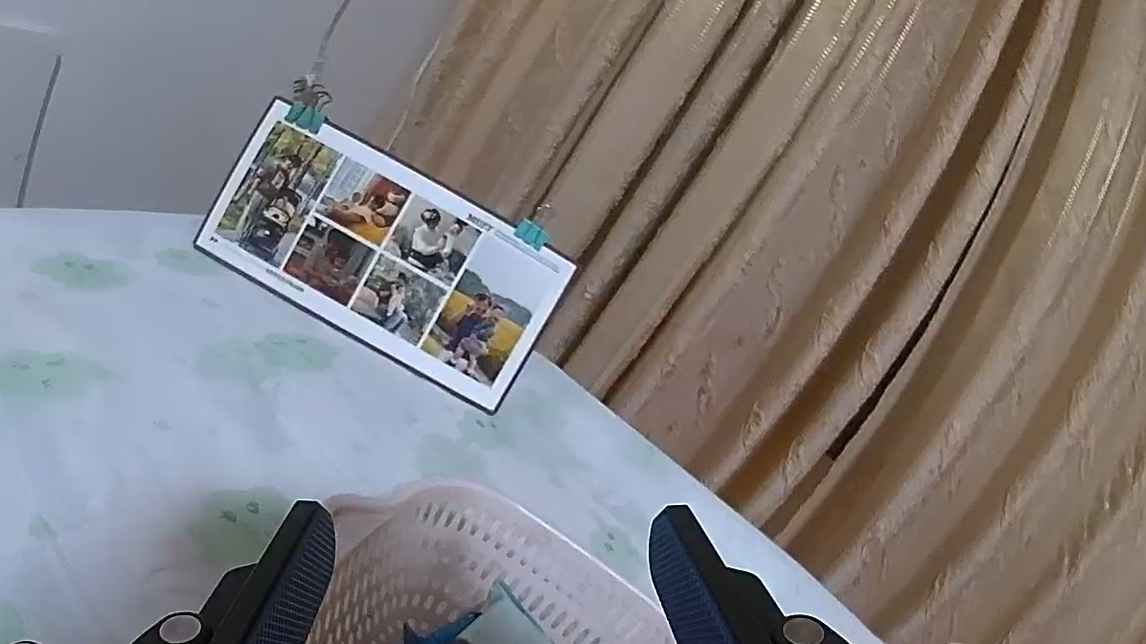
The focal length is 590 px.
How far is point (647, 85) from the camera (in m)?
0.88
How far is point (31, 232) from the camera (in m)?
0.32
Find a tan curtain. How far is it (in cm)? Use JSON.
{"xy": [917, 139], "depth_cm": 71.6}
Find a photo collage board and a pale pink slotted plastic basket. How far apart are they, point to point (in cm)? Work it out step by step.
Photo collage board: at (382, 254), depth ≈ 46.1 cm
Pale pink slotted plastic basket: at (390, 552), depth ≈ 22.1 cm
Offset in the image plane ≈ 16.5 cm
Depth offset = 46.1 - 22.1 = 24.0 cm
Total distance = sqrt(offset in the image plane^2 + depth offset^2) = sqrt(16.5^2 + 24.0^2) = 29.1 cm
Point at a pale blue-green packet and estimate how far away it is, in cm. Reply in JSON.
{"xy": [525, 643], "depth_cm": 23.0}
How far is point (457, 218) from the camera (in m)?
0.46
